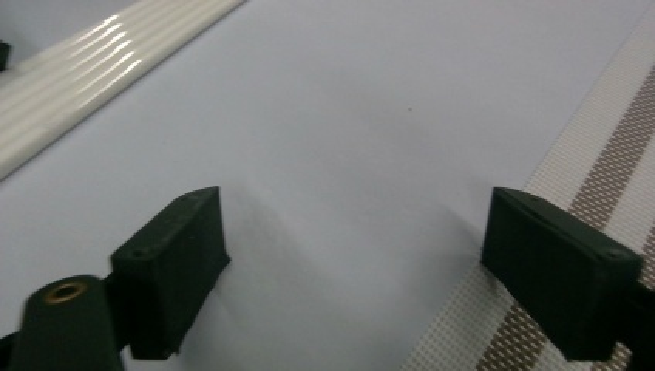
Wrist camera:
Judging by eye, pixel (419,87) is 13.4 centimeters from the camera.
The camera sees pixel (150,64) at a depth of 13.7 centimeters.
Measured from the camera, pixel (433,102) is 13.1 centimeters away.
The estimated depth of pixel (356,164) from the camera is 11.6 centimeters.
Measured from the camera, pixel (203,325) is 9.1 centimeters away.
Pixel (306,20) appears at a camera distance of 15.3 centimeters.
The segment joining pixel (150,64) and pixel (419,87) has a length of 11.0 centimeters.
